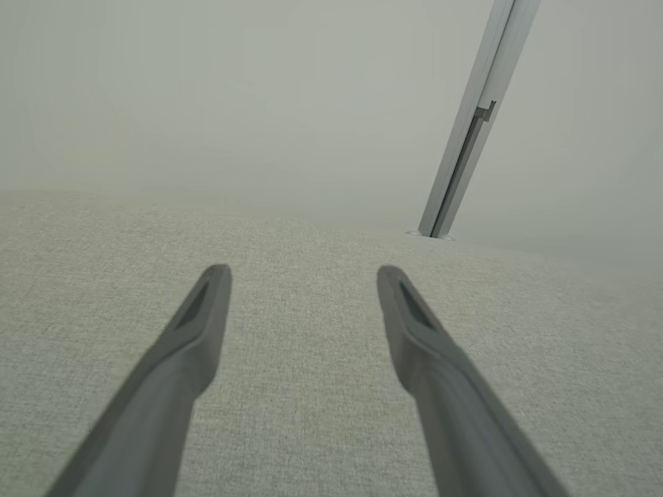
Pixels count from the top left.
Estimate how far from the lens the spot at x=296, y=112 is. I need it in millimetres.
Somewhere near 675 millimetres.
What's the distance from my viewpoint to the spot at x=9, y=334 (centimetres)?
About 22.3 centimetres from the camera.
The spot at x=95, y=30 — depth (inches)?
It's about 23.9 inches away.
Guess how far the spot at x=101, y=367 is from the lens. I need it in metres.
Around 0.215 metres.
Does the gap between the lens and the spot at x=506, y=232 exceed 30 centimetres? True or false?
True.
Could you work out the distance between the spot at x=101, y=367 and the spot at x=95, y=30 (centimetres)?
~63.6 centimetres
